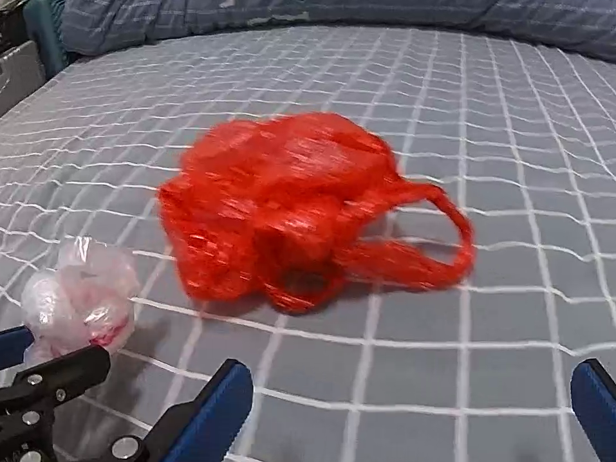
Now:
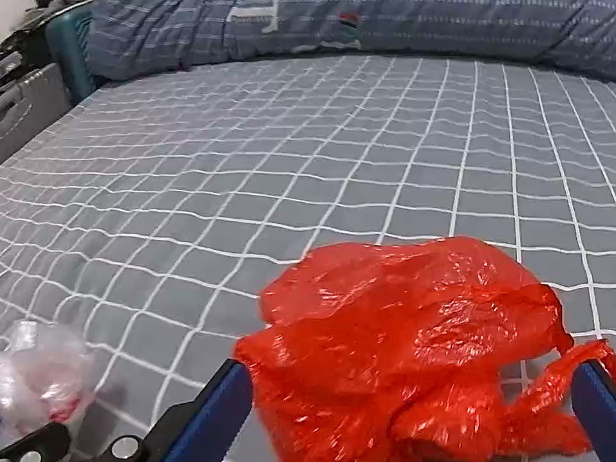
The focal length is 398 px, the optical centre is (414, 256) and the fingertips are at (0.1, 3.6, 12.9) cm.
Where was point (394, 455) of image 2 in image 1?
[260, 268]
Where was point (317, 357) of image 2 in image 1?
[207, 187]
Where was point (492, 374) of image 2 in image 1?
[327, 192]
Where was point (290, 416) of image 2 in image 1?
[186, 232]
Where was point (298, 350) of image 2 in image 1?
[195, 180]
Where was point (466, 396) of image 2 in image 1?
[306, 207]
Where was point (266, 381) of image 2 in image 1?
[170, 204]
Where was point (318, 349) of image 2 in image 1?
[209, 181]
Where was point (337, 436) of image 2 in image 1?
[216, 246]
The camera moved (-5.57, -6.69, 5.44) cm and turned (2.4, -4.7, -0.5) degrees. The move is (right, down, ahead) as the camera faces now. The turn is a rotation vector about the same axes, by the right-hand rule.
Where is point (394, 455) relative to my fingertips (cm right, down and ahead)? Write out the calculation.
In image 1: (260, 268)
Lens distortion: too large to triangulate
Estimated depth ≈ 14.5 cm
Right of the camera ≈ -0.8 cm
Down from the camera ≈ 8.0 cm
Offset = (right, down, depth) − fingertips = (-0.8, 8.0, 14.5) − (0.1, 3.6, 12.9) = (-0.9, 4.4, 1.6) cm
Would the fingertips close on that exact spot? no
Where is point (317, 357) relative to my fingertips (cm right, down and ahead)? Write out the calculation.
In image 1: (207, 187)
Lens distortion: too large to triangulate
Estimated depth ≈ 14.0 cm
Right of the camera ≈ -3.6 cm
Down from the camera ≈ 3.7 cm
Offset = (right, down, depth) − fingertips = (-3.6, 3.7, 14.0) − (0.1, 3.6, 12.9) = (-3.7, 0.1, 1.1) cm
Would the fingertips close on that exact spot? maybe
